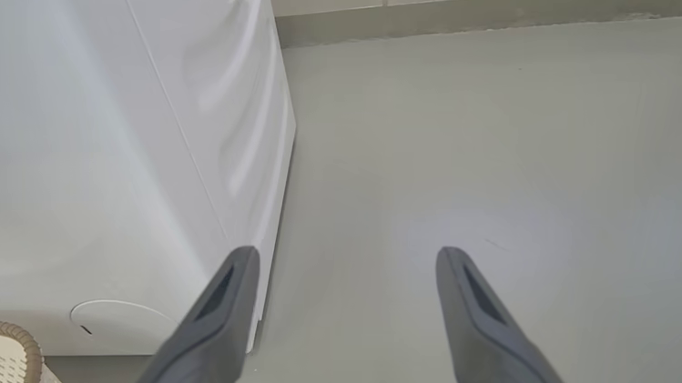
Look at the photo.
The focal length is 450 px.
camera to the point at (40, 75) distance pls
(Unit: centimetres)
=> 21.9 cm.
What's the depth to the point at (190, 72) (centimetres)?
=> 31.5 cm.
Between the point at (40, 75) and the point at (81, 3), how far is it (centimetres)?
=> 4.6 cm.
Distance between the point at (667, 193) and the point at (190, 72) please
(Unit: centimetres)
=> 57.5 cm.
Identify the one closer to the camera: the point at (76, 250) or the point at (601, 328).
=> The point at (76, 250).
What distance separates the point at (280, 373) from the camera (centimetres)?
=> 44.1 cm.
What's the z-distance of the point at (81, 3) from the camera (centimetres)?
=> 20.1 cm.
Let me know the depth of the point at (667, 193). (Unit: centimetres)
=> 56.0 cm.
